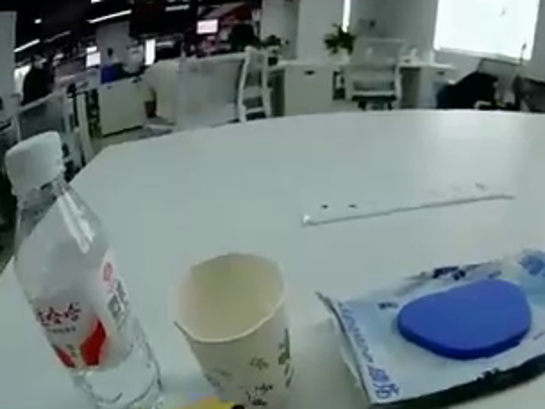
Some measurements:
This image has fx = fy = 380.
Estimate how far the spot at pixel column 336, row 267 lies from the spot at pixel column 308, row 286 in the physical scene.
Around 3.8 centimeters
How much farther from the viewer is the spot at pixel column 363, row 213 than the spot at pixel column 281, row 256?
Around 6.3 centimeters
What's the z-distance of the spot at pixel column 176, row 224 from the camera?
Around 47.2 centimeters
